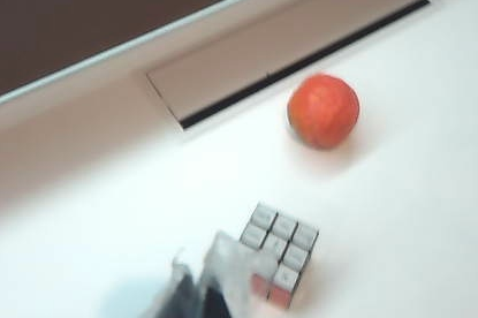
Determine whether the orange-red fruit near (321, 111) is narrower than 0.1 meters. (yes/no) yes
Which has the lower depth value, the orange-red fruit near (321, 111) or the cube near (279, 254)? the cube
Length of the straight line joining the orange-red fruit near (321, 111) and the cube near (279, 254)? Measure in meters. ~0.14 meters
